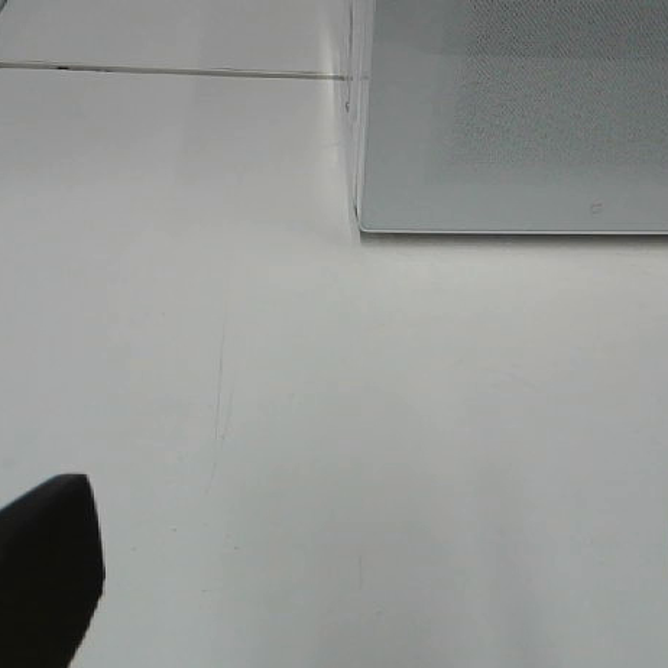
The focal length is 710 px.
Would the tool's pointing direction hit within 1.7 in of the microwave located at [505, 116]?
No
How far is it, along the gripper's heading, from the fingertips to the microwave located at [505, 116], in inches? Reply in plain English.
Around 15.2 in to go.
